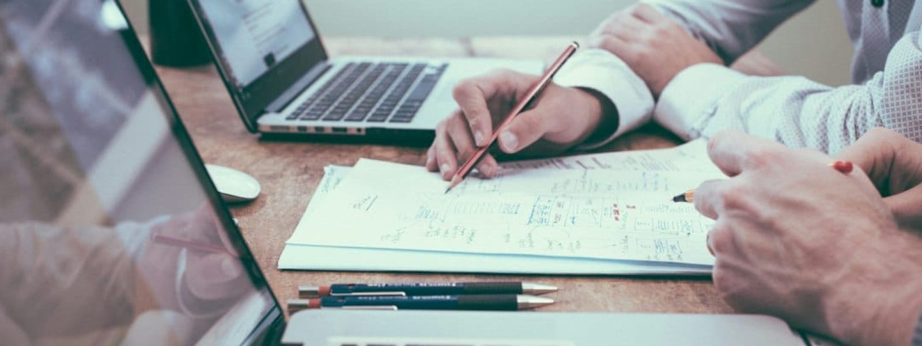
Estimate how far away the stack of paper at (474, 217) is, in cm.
58.0
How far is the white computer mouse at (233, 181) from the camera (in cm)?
65.9
